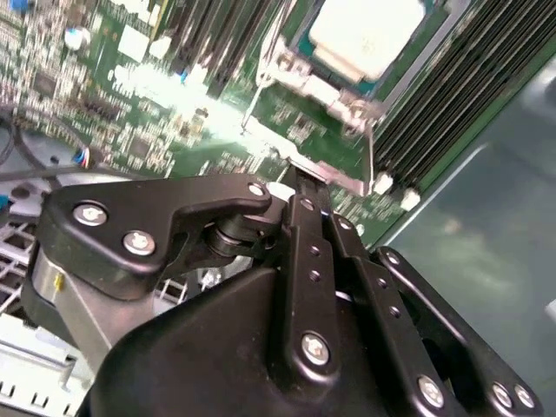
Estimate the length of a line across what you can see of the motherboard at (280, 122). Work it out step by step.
Actual span ≈ 26.7 cm
Endpoints: (18, 122), (487, 122)
Span in the image = 487 − 18 = 469 px
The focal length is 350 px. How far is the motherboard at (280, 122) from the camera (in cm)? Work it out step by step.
Depth = focal length × actual span / span in the image = 350 × 26.7 / 469 = 19.9 cm
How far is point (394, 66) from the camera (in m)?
0.176
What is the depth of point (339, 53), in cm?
16.8
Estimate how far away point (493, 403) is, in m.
0.075
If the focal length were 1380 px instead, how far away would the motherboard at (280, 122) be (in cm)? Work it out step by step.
Depth = focal length × actual span / span in the image = 1380 × 26.7 / 469 = 78.6 cm
